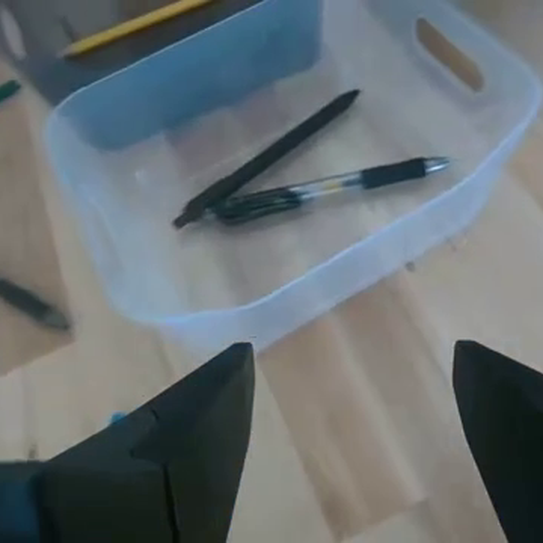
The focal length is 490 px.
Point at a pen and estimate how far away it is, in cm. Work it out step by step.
Position in the image: (239, 210)
Endpoints: (213, 215), (446, 166)
Size in the image = sqrt((446 - 213)^2 + (215 - 166)^2) = 238 px
True size: about 13.6 cm
Distance = focal length * true size / size in the image = 490 * 13.6 / 238 = 28.0 cm
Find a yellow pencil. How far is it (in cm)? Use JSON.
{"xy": [91, 44], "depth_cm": 37.4}
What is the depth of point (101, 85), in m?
0.238
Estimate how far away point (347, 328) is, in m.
0.251
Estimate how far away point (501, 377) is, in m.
0.085
